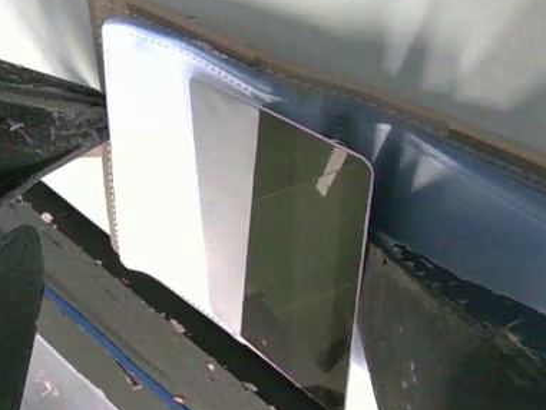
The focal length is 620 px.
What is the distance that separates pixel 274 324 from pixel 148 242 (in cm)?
5.1

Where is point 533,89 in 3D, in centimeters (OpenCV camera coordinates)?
(4.5, -2.0, 11.3)

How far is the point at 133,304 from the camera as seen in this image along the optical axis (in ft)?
0.847

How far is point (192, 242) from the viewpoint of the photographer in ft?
0.598

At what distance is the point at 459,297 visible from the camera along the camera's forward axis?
0.103 meters

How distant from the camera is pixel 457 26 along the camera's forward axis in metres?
0.114

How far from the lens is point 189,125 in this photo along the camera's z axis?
0.157 m

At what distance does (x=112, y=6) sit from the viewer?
16.2cm

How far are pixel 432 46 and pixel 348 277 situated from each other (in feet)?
0.186

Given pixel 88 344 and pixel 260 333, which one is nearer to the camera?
pixel 260 333

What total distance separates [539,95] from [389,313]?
0.049 m

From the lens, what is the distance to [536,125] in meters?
0.117

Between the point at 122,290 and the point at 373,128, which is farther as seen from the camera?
the point at 122,290

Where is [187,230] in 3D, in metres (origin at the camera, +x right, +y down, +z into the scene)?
(-0.026, 0.007, 0.181)

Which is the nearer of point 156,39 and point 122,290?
point 156,39

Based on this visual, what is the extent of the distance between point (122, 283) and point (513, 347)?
19.4 centimetres

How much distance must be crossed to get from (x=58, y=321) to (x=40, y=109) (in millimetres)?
188

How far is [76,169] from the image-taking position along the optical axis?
227 mm

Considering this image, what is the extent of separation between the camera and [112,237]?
0.232 metres

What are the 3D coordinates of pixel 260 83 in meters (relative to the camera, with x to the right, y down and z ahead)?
(-0.003, -0.028, 0.143)

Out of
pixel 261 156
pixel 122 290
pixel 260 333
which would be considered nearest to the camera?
pixel 261 156

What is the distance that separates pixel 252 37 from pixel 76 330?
0.217 metres

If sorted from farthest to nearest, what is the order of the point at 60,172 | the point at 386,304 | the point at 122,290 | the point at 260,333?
the point at 122,290, the point at 60,172, the point at 260,333, the point at 386,304
